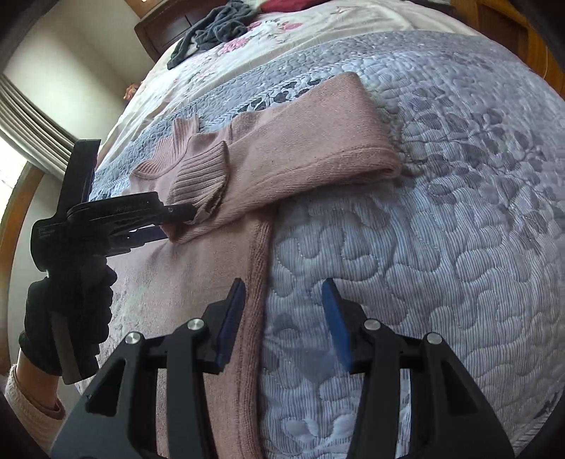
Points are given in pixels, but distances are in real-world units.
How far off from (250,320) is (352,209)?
4.22 inches

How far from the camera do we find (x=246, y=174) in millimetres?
198

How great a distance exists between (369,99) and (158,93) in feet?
3.152

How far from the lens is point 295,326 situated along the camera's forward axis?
133mm

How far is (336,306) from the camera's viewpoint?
9.6cm

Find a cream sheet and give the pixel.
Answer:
[317, 31]

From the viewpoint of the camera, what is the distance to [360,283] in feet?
0.423

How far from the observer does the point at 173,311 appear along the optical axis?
18.7 cm

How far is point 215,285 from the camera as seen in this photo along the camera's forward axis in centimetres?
17.4

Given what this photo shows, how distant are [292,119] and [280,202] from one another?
0.294 feet

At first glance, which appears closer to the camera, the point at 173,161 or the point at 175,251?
the point at 175,251

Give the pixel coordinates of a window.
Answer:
(11, 162)

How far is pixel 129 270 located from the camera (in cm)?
25.5

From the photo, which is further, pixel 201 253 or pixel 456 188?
pixel 201 253

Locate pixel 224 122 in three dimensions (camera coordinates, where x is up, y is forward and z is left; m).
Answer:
(0.193, 0.338, 0.103)

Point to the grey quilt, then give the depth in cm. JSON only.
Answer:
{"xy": [441, 265], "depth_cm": 11.0}

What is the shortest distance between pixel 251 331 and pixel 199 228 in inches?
4.69

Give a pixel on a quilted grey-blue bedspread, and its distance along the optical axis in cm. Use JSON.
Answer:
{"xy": [441, 247], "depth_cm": 11.4}

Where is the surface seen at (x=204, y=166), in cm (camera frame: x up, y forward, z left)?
(7.3, 22.3, 8.7)

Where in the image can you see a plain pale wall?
(88, 53)

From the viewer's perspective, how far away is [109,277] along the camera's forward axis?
146 mm

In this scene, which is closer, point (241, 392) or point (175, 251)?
point (241, 392)

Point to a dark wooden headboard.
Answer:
(165,31)
